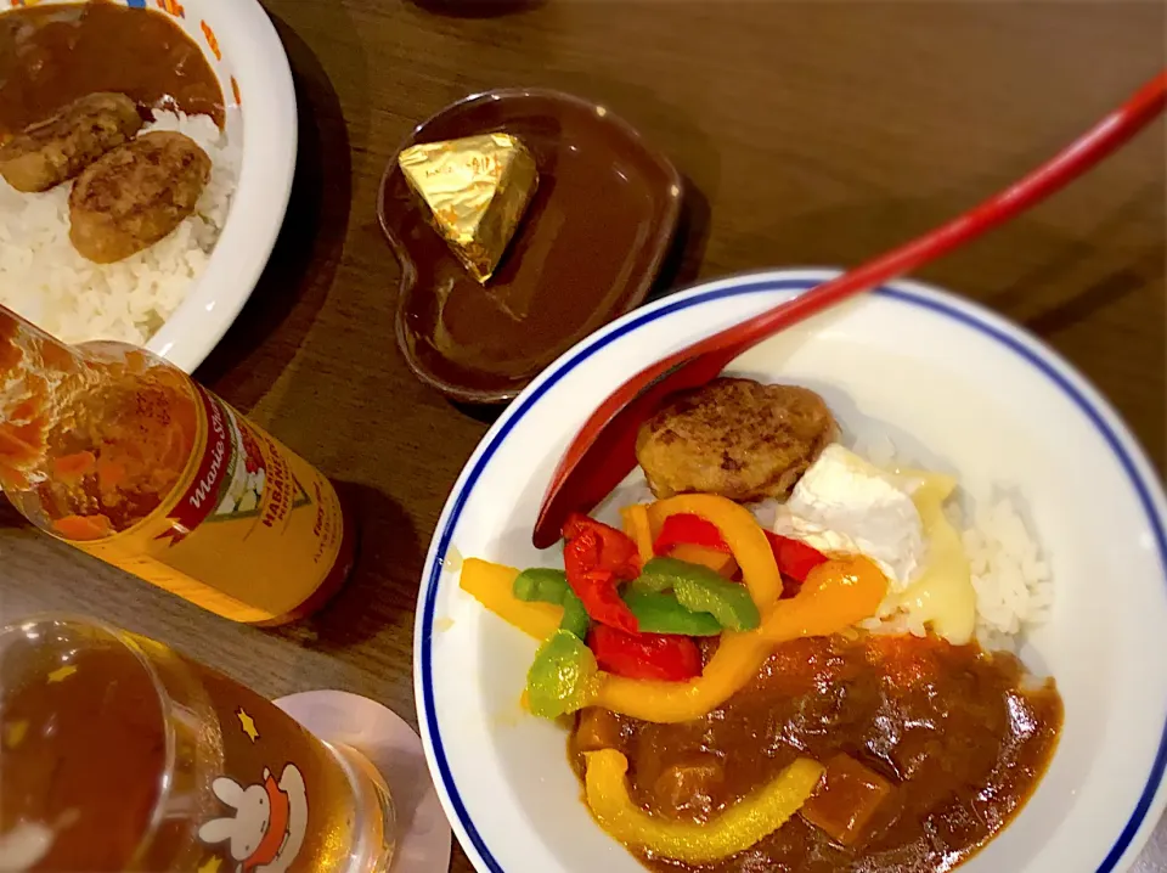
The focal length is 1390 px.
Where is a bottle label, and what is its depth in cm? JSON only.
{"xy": [237, 525], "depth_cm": 34.9}
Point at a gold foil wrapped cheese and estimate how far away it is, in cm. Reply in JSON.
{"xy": [473, 193], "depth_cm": 40.0}
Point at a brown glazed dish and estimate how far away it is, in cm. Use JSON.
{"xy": [546, 254], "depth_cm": 40.9}
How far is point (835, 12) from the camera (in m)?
0.244
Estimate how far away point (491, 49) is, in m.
0.439
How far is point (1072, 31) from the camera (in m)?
0.217
